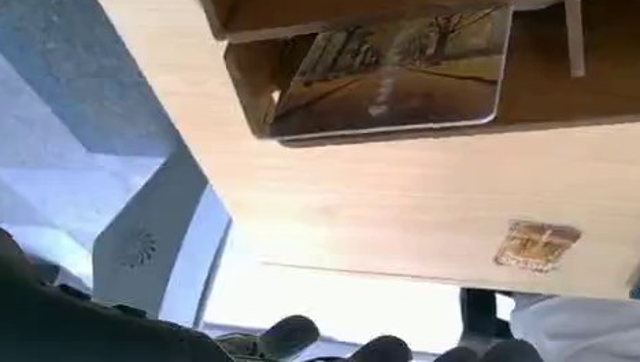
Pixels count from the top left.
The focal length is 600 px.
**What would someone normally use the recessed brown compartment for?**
It is normally used for storing or holding things.

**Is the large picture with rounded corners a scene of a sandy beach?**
No, it shows a path or road lined with trees.

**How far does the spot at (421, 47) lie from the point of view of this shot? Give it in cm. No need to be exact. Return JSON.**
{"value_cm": 15}

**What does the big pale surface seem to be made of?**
Wood or wood laminate

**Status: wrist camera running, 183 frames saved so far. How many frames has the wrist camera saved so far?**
183 frames

